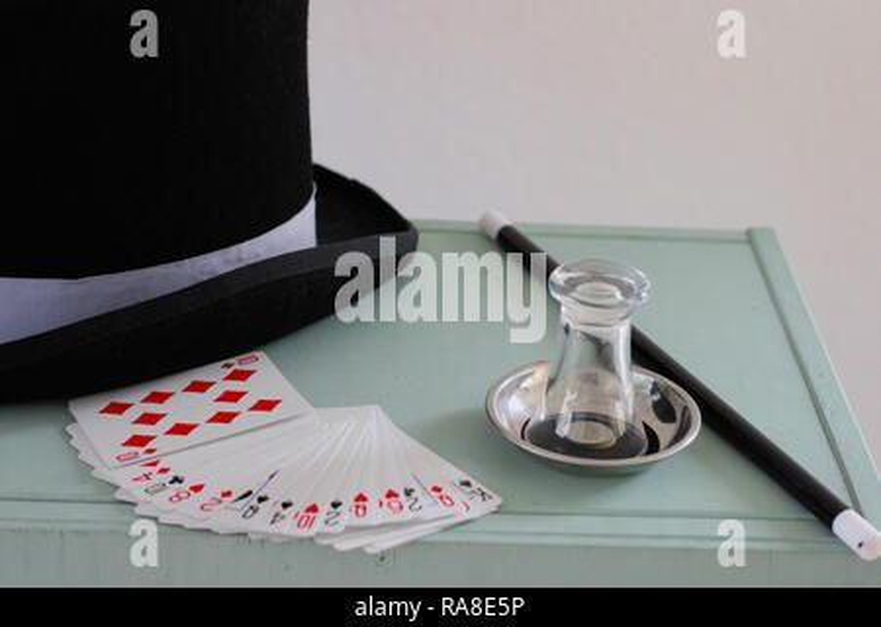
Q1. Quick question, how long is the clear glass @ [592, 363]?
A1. 7.6 centimeters

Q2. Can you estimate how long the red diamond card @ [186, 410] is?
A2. 8.6 centimeters

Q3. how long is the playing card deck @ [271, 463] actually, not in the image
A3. 16.5 centimeters

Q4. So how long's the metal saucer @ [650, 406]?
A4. 8.5 centimeters

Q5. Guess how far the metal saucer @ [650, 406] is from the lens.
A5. 83.5 centimeters

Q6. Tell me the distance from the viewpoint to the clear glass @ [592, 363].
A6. 80.7 centimeters

